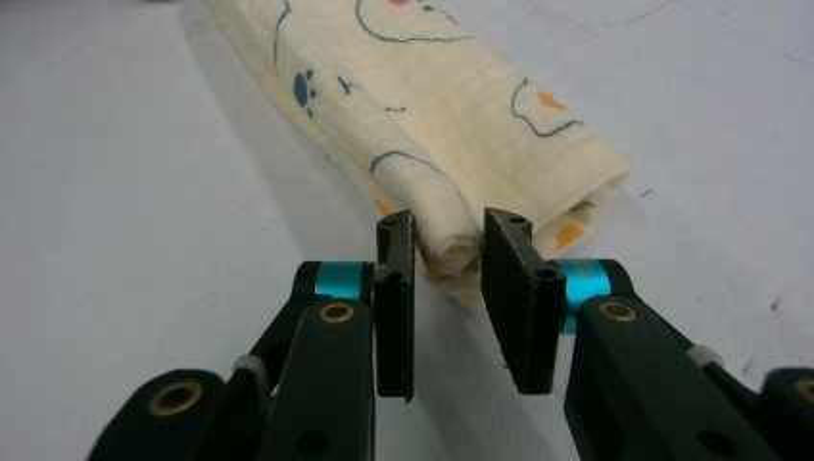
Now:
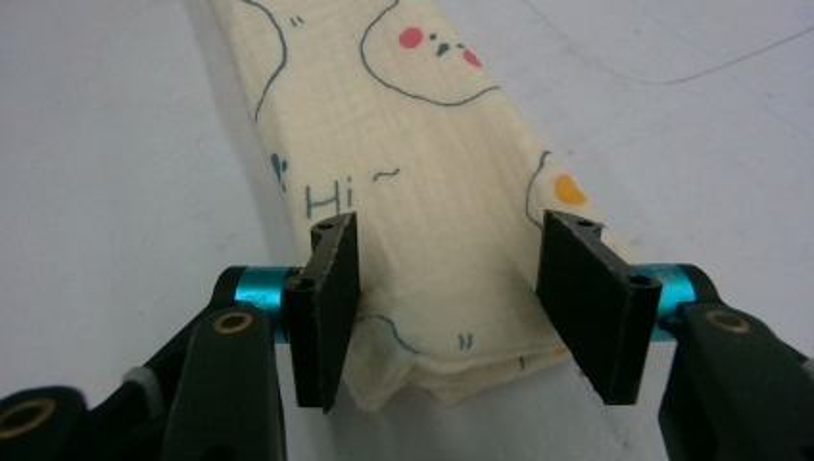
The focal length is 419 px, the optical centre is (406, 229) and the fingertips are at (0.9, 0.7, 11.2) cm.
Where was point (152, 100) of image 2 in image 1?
[184, 125]
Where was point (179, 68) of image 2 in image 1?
[200, 95]
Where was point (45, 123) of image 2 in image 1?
[99, 162]
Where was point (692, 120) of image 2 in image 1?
[654, 48]
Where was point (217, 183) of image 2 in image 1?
[252, 180]
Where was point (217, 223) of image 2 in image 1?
[259, 211]
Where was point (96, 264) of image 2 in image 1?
[166, 262]
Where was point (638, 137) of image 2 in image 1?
[609, 71]
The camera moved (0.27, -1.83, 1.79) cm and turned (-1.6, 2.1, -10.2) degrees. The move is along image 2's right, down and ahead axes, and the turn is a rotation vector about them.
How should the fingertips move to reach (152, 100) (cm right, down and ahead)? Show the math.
In image 1: (184, 125)
Lens distortion: small
With the camera's turn undone = (184, 125) rotated by (1.6, -2.1, 10.2) degrees = (186, 70)
Parallax in x = 186 − 152 = 34 px
Pixels from centre = 186 − 406 = -220 px
Depth = (focal length × move right − pixels from centre × move ahead) ÷ parallax = (419 × 0.27 − (-220) × 1.79) ÷ 34 = (113.13 − (-393.8)) ÷ 34 = 506.93 ÷ 34 = 14.9 cm
Right of the camera = (x − centre x) × depth ÷ focal length = (152 − 406) × 14.9 ÷ 419 = -9.0 cm
Down from the camera = (y − centre y) × depth ÷ focal length = (100 − 229) × 14.9 ÷ 419 = -4.6 cm
From the fingertips = (right, down, depth) − fingertips = (-9.0, -4.6, 14.9) − (0.9, 0.7, 11.2) = (-9.9, -5.3, 3.7) cm
Is that point where the fingertips would close? no
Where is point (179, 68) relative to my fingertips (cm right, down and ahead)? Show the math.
In image 1: (200, 95)
Lens distortion: small
With the camera's turn undone = (200, 95) rotated by (1.6, -2.1, 10.2) degrees = (207, 43)
Parallax in x = 207 − 179 = 28 px
Pixels from centre = 207 − 406 = -199 px
Depth = (focal length × move right − pixels from centre × move ahead) ÷ parallax = (419 × 0.27 − (-199) × 1.79) ÷ 28 = (113.13 − (-356.21)) ÷ 28 = 469.34 ÷ 28 = 16.8 cm
Right of the camera ≈ -9.2 cm
Down from the camera ≈ -6.6 cm
From the fingertips = (right, down, depth) − fingertips = (-9.2, -6.6, 16.8) − (0.9, 0.7, 11.2) = (-10.1, -7.3, 5.6) cm
Is that point where the fingertips would close? no
